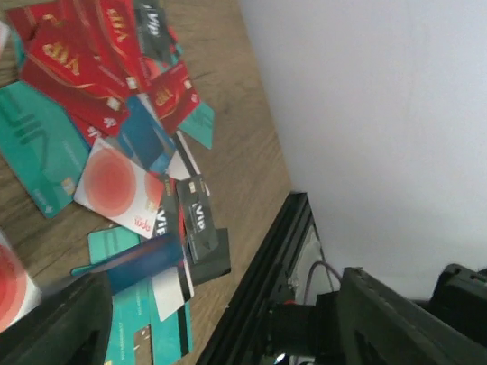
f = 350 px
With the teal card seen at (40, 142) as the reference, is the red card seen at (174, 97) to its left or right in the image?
Right
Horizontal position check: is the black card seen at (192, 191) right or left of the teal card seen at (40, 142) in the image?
Right
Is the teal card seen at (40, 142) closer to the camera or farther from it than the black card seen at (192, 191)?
Closer
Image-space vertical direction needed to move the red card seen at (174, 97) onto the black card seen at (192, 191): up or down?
Down
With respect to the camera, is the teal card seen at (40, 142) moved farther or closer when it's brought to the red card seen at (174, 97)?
Farther
